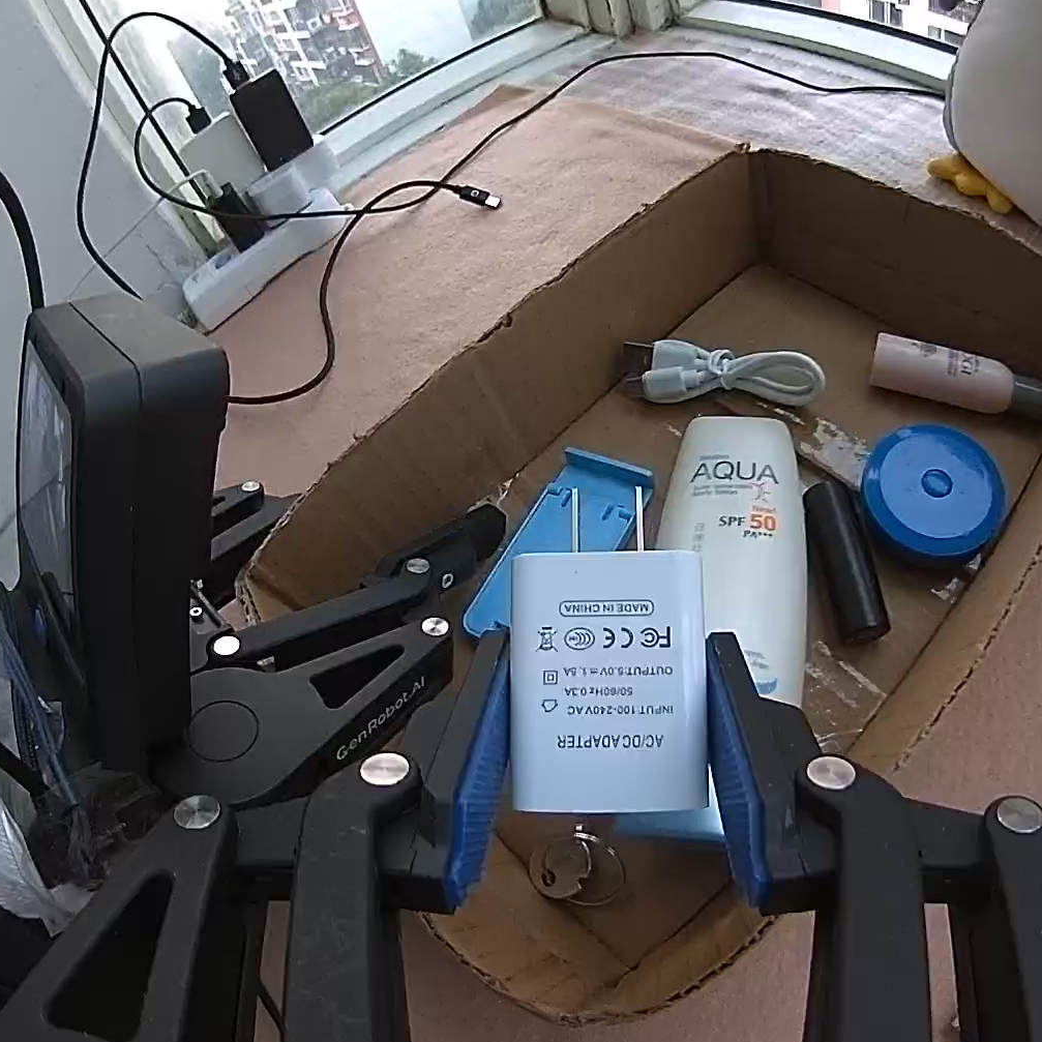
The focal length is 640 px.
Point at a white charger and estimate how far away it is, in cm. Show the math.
Position in the image: (605, 627)
Edge pixels: (511, 652), (704, 648)
Size in the image = sqrt((704 - 511)^2 + (652 - 648)^2) = 193 px
Physical size: about 3.4 cm
Depth = focal length * physical size / size in the image = 640 * 3.4 / 193 = 11.3 cm
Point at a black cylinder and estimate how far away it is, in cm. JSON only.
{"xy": [836, 539], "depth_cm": 18.8}
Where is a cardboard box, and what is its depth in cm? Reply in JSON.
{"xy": [772, 249], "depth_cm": 26.8}
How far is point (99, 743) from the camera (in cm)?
8.5
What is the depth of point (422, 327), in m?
0.308
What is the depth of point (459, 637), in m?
0.211
